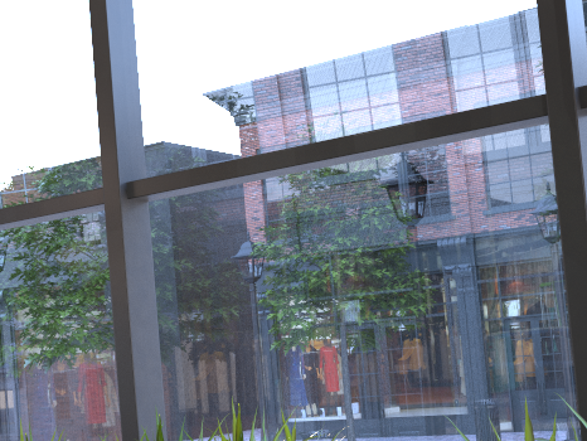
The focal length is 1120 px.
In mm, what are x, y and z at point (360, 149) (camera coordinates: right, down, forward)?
(261, -276, 4441)

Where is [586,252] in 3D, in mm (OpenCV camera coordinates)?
(998, 113, 3900)

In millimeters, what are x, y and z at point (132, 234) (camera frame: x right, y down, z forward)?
(-732, 66, 5052)

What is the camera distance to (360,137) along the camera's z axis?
14.6ft

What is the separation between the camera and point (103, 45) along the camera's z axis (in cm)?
512

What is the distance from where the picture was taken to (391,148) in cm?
440

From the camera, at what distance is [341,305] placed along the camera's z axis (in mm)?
20438

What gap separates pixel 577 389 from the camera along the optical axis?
3.88 metres

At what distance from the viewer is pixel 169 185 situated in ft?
16.2

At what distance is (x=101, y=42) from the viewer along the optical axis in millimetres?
5128

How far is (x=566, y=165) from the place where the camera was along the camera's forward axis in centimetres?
396

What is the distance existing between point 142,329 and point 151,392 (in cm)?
29

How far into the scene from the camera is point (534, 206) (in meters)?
21.8
